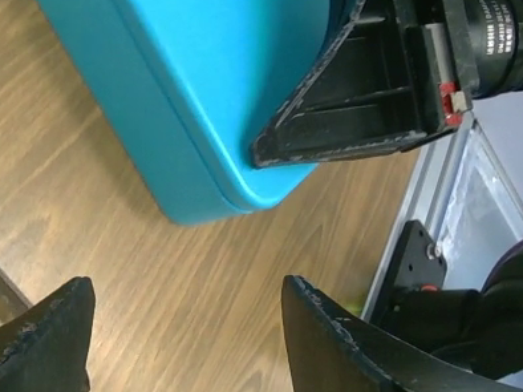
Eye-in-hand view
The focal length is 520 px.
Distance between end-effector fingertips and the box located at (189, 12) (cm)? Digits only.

15.7

